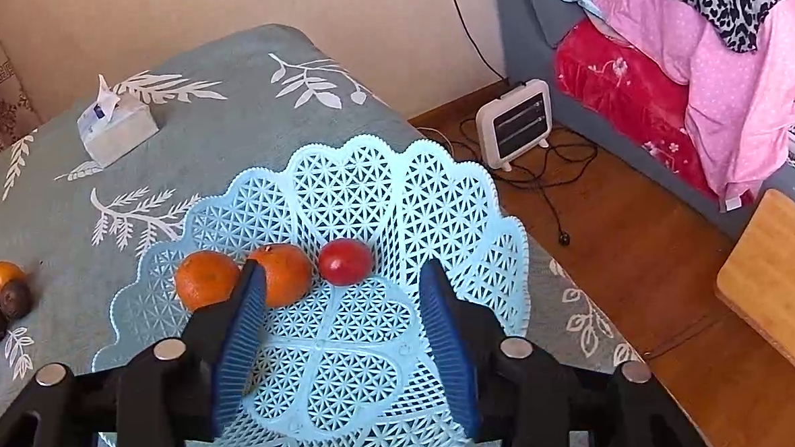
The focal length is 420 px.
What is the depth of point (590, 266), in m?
0.958
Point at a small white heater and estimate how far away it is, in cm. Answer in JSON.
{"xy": [515, 123], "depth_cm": 131.5}
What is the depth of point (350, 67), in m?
1.478
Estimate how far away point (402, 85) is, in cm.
159.1
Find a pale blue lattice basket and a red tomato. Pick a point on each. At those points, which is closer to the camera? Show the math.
Pale blue lattice basket: pixel (363, 352), depth ~ 19.1 cm
Red tomato: pixel (345, 260), depth ~ 22.2 cm
Comparison: 19.1 < 22.2
Closer: pale blue lattice basket
